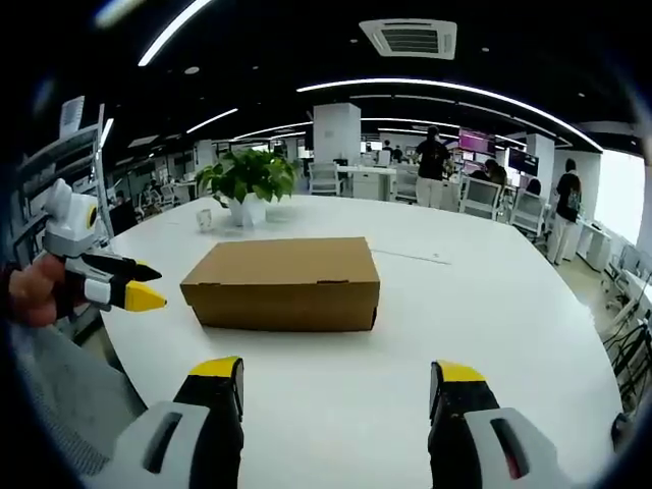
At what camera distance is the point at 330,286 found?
271 mm

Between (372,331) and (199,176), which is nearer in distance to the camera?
(372,331)

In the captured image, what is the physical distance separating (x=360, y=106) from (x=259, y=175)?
604.8 centimetres

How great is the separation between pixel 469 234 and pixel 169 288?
94.6 cm

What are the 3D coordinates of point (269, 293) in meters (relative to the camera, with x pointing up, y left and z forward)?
(-0.042, 0.088, 0.275)

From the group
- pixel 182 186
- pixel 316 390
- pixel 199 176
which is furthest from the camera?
pixel 182 186

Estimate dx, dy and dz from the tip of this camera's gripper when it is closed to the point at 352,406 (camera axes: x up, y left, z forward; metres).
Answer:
(-0.108, -0.008, 0.076)

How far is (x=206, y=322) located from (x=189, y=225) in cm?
77.7

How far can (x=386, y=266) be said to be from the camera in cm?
48.9

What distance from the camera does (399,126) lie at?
17.071 feet

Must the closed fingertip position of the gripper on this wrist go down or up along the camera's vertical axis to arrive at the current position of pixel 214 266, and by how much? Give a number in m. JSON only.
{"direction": "up", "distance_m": 0.049}

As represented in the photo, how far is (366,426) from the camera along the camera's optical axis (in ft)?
0.59

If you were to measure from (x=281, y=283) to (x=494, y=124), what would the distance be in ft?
23.63

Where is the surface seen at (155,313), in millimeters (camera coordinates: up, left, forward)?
(-106, 373, 321)

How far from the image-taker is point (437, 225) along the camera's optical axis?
760mm

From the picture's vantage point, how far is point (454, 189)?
8.344ft

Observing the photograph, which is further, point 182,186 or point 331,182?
point 182,186

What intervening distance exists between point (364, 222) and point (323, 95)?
5207 millimetres

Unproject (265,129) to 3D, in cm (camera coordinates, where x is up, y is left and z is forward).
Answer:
(376.4, 199.5, 505.4)

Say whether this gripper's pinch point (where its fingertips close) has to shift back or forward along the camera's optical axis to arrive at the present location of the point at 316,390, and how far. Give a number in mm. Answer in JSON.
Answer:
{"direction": "forward", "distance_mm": 97}

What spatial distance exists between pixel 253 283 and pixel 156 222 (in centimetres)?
130.8

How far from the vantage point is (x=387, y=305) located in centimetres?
36.7

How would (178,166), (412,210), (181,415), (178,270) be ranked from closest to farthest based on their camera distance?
(181,415) < (178,270) < (412,210) < (178,166)

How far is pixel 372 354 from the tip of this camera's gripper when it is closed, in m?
0.17

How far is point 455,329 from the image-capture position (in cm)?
30.1

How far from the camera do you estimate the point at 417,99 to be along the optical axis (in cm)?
387.2

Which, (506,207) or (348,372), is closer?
(348,372)
